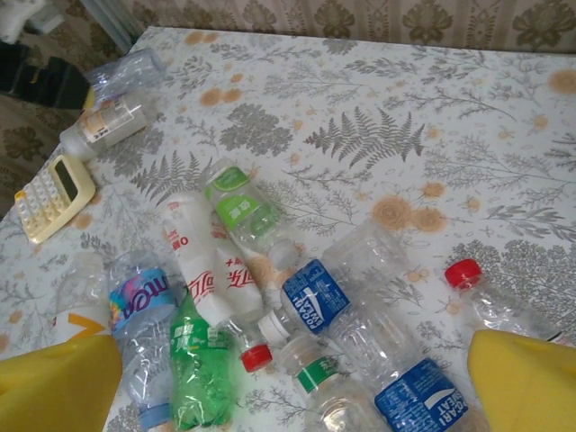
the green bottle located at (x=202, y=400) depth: 33.6 cm
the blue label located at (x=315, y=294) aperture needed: 4.5 cm
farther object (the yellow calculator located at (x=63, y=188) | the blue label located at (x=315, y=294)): the yellow calculator
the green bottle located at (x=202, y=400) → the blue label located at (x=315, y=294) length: 15.0 cm
